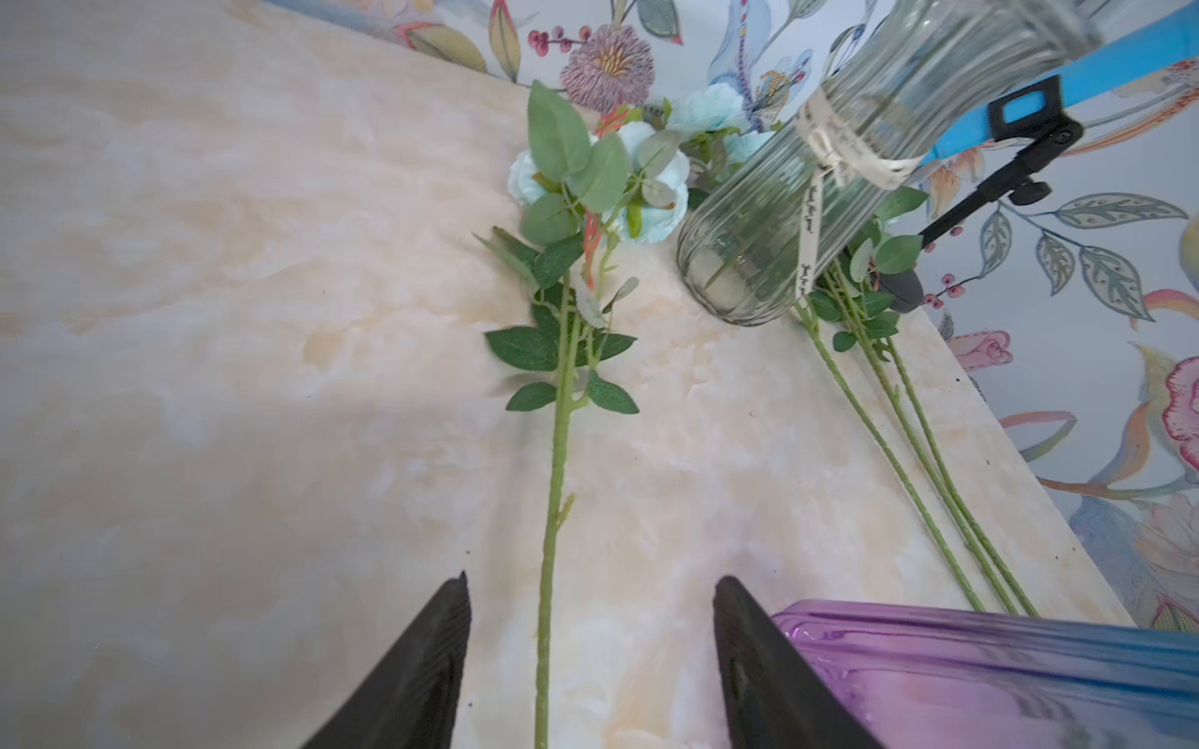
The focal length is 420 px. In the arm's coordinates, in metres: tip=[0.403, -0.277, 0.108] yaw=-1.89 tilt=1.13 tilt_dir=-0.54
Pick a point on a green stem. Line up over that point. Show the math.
Green stem: at (805, 313)
Where the gripper would land: (490, 635)
Offset right in the image: about 0.236 m
Offset up in the image: about 0.230 m
Image right, in the arm's axes = (cos(yaw), sin(yaw)) = (cos(-1.89), sin(-1.89)) = (-0.314, -0.949)
Image up, in the arm's axes = (-sin(yaw), cos(yaw)) = (0.949, -0.314)
Move = offset right * image right + offset up * image up = 0.236 * (-0.314, -0.949) + 0.230 * (0.949, -0.314) = (0.144, -0.296) m
Goal = tip + move = (0.403, -0.277) + (0.144, -0.296) = (0.547, -0.573) m
Distance to move = sqrt(0.144^2 + (-0.296)^2) = 0.329 m
Lined up before the move (within 0.02 m)? 0.329 >= 0.02, so no
